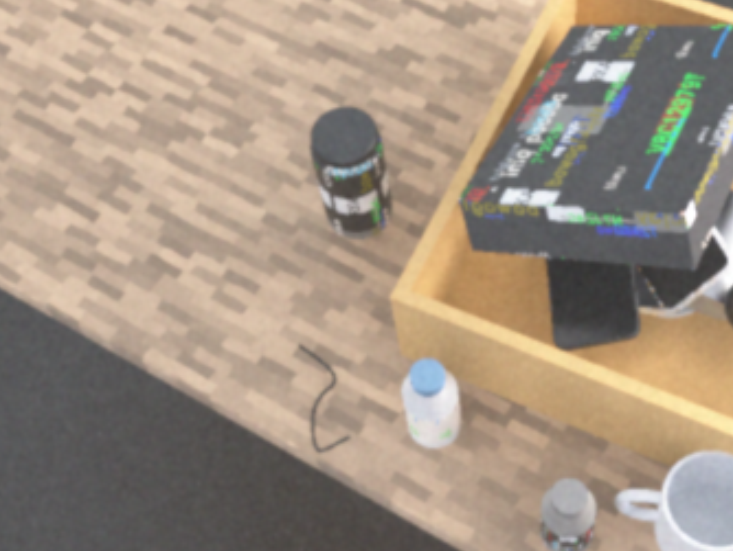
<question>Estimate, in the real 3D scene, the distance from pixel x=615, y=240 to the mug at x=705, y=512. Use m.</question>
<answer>~0.27 m</answer>
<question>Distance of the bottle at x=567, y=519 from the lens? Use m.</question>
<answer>~1.16 m</answer>
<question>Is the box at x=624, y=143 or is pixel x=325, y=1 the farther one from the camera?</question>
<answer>Pixel x=325, y=1</answer>
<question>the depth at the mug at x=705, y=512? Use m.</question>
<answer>~1.23 m</answer>
